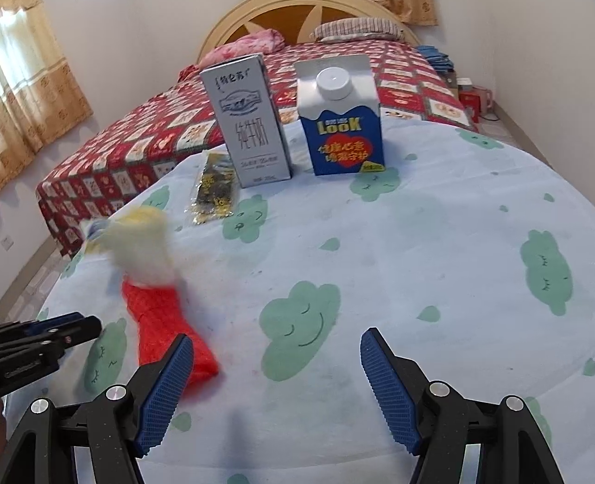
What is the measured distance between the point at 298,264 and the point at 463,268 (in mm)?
113

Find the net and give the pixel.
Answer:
(165, 324)

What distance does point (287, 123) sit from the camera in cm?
42.3

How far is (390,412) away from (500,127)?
92.03 inches

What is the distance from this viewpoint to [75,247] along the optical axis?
1.15 meters

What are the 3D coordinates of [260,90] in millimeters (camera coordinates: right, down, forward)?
(-30, -134, 226)

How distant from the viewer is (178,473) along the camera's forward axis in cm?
10.3

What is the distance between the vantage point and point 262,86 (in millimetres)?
224

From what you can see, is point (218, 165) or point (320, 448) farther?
point (218, 165)

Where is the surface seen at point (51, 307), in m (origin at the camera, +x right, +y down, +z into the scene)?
(-0.255, 0.063, 0.209)

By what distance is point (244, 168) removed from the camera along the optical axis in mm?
277

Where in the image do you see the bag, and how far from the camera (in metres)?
(142, 247), 0.168 metres

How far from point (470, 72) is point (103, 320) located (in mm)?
2592

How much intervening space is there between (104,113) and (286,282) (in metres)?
2.69

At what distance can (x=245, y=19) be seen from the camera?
185.9 cm

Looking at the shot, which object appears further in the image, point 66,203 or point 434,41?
point 434,41

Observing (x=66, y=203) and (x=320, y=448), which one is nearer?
(x=320, y=448)

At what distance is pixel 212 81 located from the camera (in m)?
0.22

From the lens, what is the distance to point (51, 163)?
153.7cm
